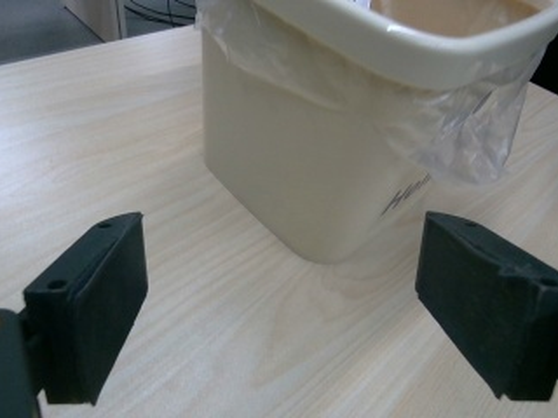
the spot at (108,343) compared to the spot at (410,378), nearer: the spot at (108,343)
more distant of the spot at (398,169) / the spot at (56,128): the spot at (56,128)
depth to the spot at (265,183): 9.3 inches
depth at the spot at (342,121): 6.7 inches
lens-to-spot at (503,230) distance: 12.0 inches
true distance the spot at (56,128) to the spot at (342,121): 9.3 inches
